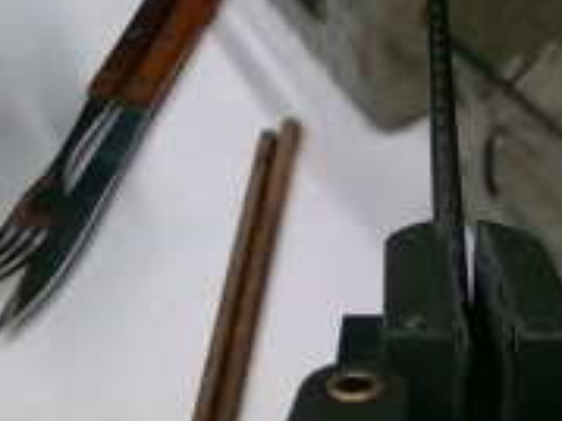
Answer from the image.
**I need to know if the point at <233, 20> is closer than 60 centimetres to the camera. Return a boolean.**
true

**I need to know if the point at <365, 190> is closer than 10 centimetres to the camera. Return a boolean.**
false

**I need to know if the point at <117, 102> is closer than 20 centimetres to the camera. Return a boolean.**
false

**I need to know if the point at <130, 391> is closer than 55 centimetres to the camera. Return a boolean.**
true

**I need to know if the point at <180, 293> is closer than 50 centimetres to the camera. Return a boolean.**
true

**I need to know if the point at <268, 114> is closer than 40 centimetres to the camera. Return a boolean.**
true

